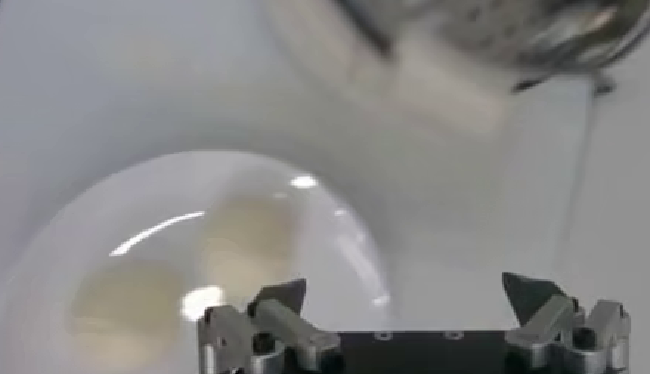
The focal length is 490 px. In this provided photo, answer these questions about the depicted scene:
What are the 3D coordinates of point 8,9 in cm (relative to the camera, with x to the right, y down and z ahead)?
(-23.5, -13.3, 38.9)

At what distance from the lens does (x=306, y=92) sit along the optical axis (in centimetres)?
46.2

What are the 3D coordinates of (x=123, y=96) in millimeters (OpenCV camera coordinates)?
(-161, -73, 413)

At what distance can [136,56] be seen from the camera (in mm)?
416

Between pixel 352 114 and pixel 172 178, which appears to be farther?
pixel 352 114

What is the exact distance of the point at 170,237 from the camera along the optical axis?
1.369 ft

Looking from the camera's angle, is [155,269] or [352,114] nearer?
[155,269]

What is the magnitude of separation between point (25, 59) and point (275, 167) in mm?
202

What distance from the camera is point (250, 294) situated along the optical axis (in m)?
0.440

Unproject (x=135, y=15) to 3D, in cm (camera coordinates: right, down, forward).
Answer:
(-15.4, -14.1, 41.6)

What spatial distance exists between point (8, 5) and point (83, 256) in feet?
0.643

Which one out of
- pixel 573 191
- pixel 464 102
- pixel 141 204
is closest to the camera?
pixel 464 102

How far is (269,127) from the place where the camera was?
451 mm

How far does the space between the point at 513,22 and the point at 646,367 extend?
347mm

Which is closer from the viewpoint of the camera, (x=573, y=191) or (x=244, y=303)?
(x=244, y=303)

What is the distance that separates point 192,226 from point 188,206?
1.8cm

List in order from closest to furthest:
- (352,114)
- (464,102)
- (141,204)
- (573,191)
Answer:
(464,102), (141,204), (352,114), (573,191)

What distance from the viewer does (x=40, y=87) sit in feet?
1.296

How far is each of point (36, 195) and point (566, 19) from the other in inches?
17.21

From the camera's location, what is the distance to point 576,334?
15.2 centimetres

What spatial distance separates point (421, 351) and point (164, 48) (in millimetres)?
356

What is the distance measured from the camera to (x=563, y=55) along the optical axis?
1.161 ft

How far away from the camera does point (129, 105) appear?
0.415m
